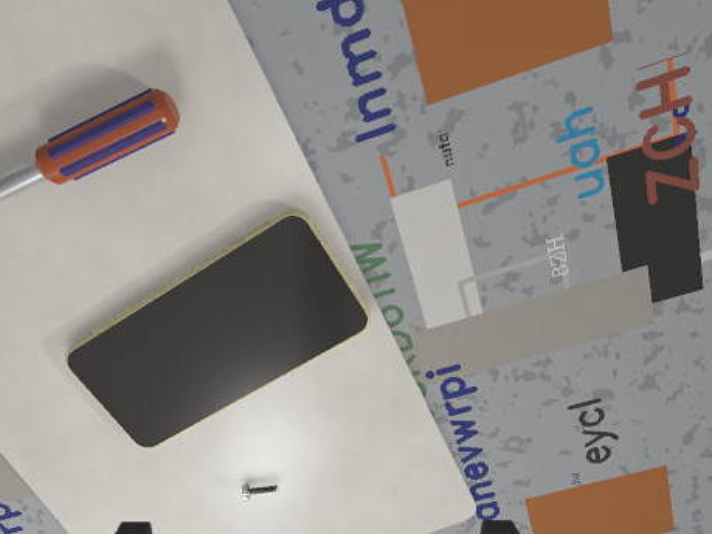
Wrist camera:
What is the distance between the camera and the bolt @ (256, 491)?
0.319 meters.
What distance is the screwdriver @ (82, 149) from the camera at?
0.239 meters.
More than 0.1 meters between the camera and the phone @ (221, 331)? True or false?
True.
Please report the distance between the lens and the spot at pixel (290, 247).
0.271 meters.
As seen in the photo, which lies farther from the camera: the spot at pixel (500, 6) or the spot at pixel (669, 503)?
The spot at pixel (669, 503).
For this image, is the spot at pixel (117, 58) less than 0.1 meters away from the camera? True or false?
False.
